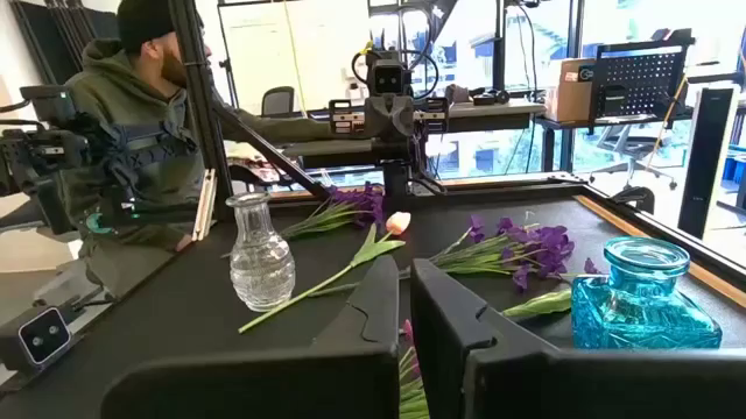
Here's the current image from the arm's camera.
lens-to-blue vase seen at [633, 314] distance: 23 cm
sideways and up-down end effector shift to the blue vase seen at [633, 314]: 15 cm to the right; 9 cm down
